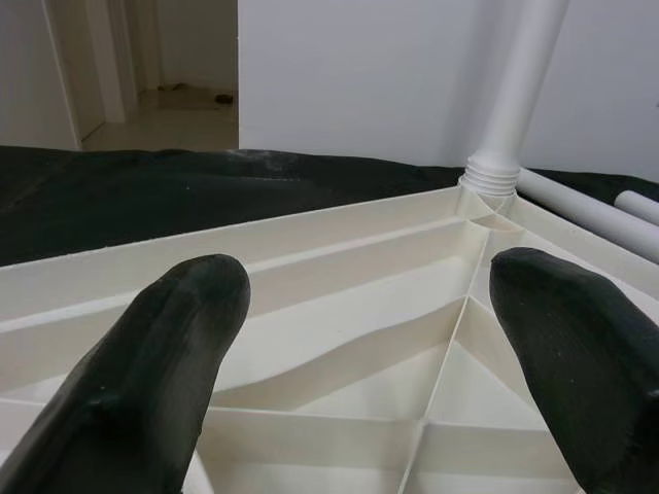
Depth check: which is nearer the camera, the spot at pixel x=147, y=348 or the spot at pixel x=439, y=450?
The spot at pixel x=147, y=348.
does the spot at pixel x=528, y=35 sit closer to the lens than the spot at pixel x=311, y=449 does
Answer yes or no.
No.
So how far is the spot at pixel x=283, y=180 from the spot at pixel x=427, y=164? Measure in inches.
Roughly 7.0 inches.
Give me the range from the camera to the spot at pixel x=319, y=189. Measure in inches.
Roughly 18.3 inches.
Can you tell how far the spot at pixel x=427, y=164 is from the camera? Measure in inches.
Roughly 20.1 inches.
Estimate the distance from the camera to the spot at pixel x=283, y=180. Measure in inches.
Roughly 18.3 inches.
